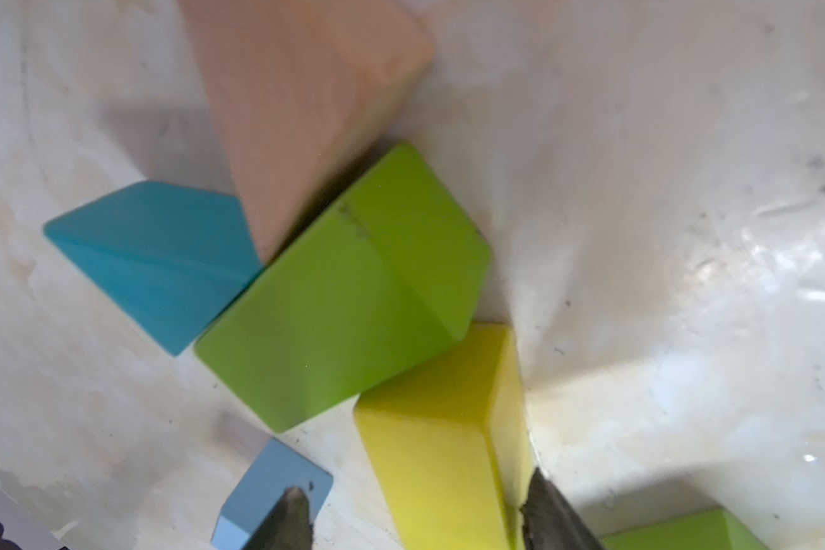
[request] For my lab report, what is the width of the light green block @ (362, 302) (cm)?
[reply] 3
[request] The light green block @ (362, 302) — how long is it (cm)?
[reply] 7
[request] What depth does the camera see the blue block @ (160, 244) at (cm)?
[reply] 9
